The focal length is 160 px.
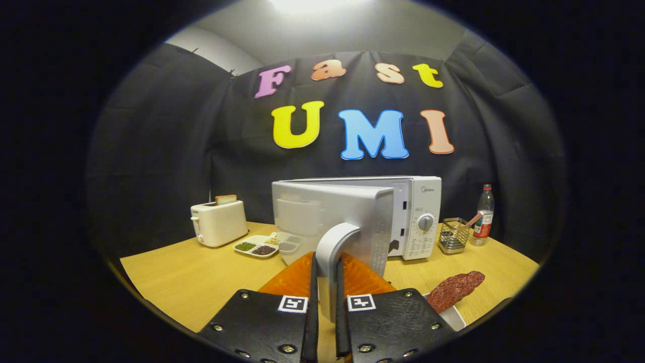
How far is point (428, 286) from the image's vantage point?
22.7cm

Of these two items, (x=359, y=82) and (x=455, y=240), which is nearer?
(x=455, y=240)

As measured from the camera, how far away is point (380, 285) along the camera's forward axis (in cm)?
8.1

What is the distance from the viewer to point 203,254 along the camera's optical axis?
38.9cm

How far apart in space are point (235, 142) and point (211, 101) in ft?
1.649

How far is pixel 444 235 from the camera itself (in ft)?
1.284

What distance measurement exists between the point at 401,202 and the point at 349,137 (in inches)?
21.61

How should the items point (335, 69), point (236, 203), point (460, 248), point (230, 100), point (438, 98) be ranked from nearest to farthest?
1. point (460, 248)
2. point (236, 203)
3. point (438, 98)
4. point (335, 69)
5. point (230, 100)

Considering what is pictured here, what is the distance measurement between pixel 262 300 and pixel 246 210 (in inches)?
37.08

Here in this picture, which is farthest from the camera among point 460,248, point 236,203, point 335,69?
point 335,69

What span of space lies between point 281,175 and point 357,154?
0.410 metres

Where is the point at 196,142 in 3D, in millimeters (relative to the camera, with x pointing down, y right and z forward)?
(-341, -865, 795)

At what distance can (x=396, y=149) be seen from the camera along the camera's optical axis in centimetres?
73.8

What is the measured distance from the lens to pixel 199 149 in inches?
32.44

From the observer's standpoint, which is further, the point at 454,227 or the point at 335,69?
the point at 335,69

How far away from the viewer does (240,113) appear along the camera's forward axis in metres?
0.914

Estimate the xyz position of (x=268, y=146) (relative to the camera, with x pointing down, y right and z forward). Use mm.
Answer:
(-267, -335, 868)

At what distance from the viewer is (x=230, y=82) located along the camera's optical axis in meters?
0.956

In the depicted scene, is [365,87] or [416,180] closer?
[416,180]

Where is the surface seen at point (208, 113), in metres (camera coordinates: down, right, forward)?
(-0.622, -0.859, 0.844)

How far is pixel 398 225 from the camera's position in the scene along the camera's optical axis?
1.139ft

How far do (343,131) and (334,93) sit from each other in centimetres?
30.8

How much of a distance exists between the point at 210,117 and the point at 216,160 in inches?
15.17
